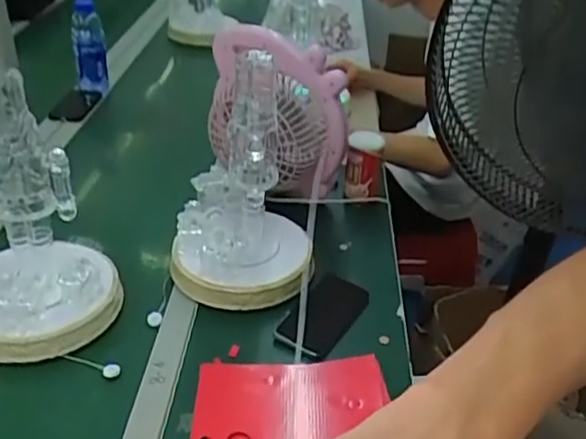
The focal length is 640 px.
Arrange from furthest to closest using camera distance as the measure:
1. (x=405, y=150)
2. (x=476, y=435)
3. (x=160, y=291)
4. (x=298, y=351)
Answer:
(x=405, y=150) > (x=160, y=291) > (x=298, y=351) > (x=476, y=435)

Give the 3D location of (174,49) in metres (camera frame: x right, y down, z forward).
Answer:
(-0.399, -0.578, 2.180)

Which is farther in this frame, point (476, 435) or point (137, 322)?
point (137, 322)

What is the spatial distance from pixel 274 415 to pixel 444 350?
630mm

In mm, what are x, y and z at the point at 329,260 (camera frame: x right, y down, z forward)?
(58, 65, 1000)

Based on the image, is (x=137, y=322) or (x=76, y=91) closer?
(x=137, y=322)

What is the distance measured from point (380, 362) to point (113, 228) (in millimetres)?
1122

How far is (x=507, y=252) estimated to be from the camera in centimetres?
189.6

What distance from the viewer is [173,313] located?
935 millimetres

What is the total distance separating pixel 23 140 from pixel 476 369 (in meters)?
0.662

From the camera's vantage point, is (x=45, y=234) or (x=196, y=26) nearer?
(x=45, y=234)

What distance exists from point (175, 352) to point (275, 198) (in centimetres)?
36.0

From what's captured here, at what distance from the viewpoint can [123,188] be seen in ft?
5.505

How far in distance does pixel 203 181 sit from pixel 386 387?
0.432m

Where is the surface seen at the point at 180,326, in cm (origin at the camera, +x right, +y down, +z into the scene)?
(-15.6, 14.8, 89.2)

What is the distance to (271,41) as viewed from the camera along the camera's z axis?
1.055 metres

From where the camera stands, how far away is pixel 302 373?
0.810m

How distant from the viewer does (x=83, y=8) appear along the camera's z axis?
1539 millimetres

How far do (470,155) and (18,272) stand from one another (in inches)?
24.56

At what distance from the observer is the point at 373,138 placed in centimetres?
117.1

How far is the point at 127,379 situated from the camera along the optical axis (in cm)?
82.0

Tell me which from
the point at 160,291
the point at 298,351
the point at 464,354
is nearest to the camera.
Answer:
the point at 464,354

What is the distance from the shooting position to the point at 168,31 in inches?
83.80
